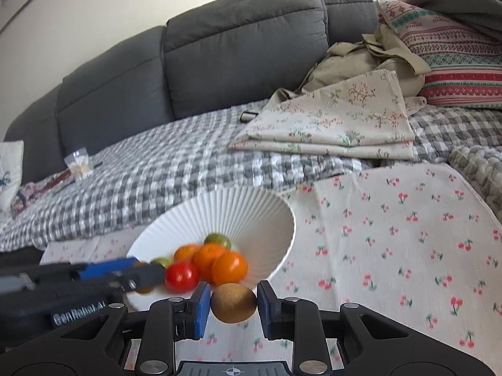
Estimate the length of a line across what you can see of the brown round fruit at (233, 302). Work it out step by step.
True span ≈ 2.0 cm
Edge pixels: (233, 283), (233, 323)
Span in pixels = 323 - 283 = 40 px
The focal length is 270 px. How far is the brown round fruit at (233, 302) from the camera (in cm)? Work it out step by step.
Depth = focal length × true span / span in pixels = 270 × 2.0 / 40 = 13.5 cm
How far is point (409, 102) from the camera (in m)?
0.383
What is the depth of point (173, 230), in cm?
37.2
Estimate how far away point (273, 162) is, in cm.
41.0
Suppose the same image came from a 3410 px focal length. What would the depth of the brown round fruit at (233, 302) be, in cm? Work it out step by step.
Depth = focal length × true span / span in pixels = 3410 × 2.0 / 40 = 170.5 cm
